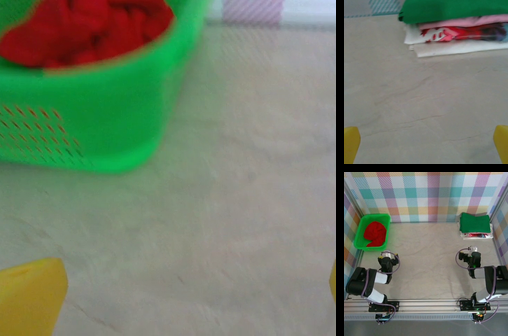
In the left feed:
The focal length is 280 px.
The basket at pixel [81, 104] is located 8.8 centimeters from the end effector's fingertips.
